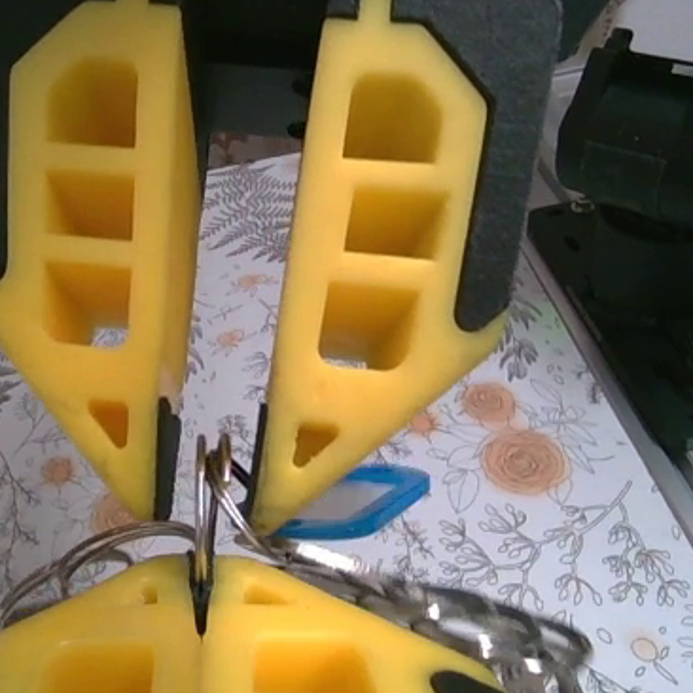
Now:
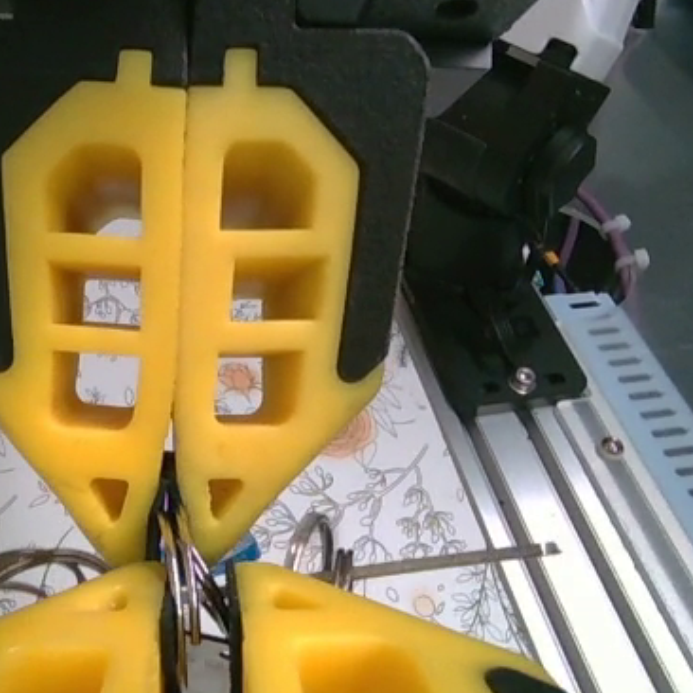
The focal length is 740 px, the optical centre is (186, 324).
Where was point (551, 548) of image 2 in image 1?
out of view
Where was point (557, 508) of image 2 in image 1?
out of view
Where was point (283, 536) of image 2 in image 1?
[474, 574]
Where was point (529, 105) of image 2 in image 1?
out of view
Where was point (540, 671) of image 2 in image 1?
on the gripper
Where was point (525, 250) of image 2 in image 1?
out of view
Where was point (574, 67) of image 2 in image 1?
out of view
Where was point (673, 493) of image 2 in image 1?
out of view
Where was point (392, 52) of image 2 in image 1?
moved
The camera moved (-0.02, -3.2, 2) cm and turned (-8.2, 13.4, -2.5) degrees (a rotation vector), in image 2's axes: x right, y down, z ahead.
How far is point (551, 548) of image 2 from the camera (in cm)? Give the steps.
In image 1: out of view, so can't triangulate
Estimated depth ≈ 33.0 cm
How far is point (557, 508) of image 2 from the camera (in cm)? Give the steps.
In image 1: out of view, so can't triangulate
Estimated depth ≈ 34.2 cm
